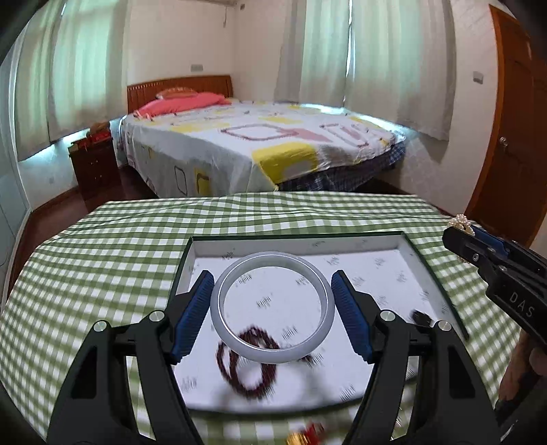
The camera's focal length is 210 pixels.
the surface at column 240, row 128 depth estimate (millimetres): 704
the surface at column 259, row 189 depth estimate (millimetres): 482
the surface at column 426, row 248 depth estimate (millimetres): 319
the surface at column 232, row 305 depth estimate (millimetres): 227
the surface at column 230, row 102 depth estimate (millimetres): 2005
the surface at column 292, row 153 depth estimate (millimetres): 524
